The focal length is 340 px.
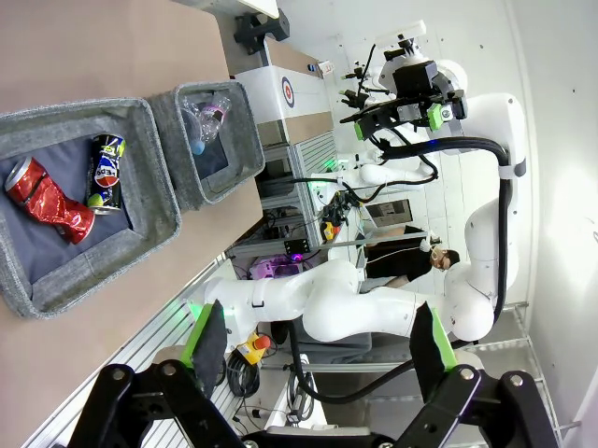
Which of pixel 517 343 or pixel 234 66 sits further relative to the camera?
pixel 517 343

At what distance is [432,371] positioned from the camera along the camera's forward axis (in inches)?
4.39

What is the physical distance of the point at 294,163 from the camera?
6.038ft

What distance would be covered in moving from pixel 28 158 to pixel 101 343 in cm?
27.6

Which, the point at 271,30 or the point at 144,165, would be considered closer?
the point at 144,165

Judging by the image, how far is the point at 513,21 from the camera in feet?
8.597

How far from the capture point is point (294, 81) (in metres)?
1.904

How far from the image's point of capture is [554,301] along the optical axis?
2780 millimetres

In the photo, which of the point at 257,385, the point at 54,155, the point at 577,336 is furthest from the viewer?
the point at 577,336

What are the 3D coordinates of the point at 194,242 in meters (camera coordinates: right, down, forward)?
(-0.217, 0.028, 0.664)

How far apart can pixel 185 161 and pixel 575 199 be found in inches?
124.42

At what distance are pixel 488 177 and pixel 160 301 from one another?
3591 millimetres

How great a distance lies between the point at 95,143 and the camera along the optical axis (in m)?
0.412

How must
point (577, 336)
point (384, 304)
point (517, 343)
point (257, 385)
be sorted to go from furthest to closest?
point (517, 343) → point (577, 336) → point (257, 385) → point (384, 304)

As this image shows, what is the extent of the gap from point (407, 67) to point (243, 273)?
2.274 metres

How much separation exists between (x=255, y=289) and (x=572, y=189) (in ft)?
9.790

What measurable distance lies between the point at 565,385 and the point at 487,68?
10.846 feet

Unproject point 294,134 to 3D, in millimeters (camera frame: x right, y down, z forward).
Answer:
(-43, -513, 1821)

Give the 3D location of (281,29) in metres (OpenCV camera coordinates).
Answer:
(-0.192, -1.821, 2.744)

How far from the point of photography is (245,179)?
731mm

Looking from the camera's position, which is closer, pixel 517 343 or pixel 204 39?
pixel 204 39

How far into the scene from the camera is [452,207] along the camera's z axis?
3457mm

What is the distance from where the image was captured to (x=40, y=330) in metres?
0.322
